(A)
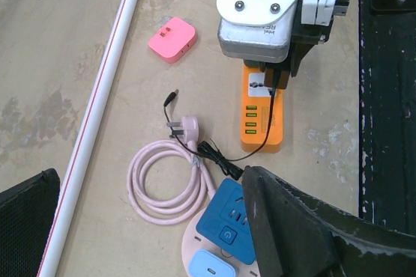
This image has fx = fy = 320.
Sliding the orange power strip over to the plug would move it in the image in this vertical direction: up.
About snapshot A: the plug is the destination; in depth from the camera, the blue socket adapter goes farther
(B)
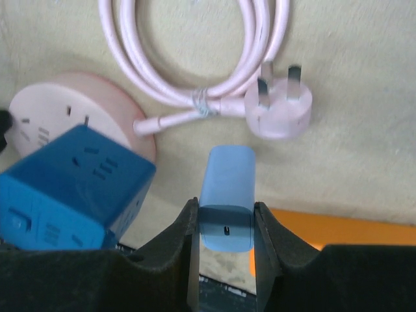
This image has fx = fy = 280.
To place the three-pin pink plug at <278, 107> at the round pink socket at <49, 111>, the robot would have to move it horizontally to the left in the image.
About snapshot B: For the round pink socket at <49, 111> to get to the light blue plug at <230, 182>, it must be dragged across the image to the right.
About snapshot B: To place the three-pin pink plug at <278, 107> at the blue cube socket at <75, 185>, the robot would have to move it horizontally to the left in the image.
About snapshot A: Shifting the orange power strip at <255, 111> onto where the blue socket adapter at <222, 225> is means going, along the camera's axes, 55 mm to the left, 107 mm down and 98 mm back.
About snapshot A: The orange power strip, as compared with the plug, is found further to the right in the image.
